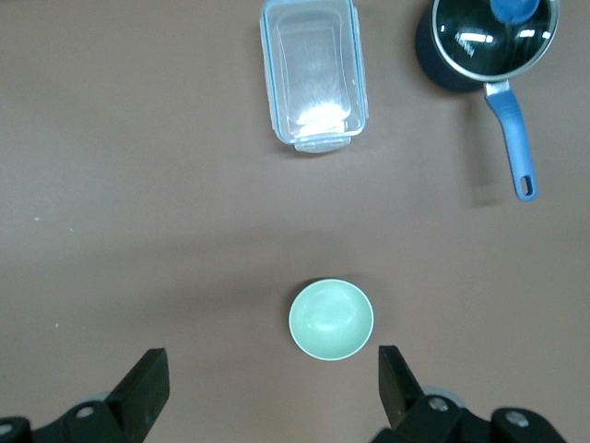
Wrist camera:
In this photo, the way the green bowl near [330, 316] must go, left or right, to reach the blue handle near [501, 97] is right.
In image terms, the vertical direction the green bowl near [330, 316] must move to reach the blue handle is up.
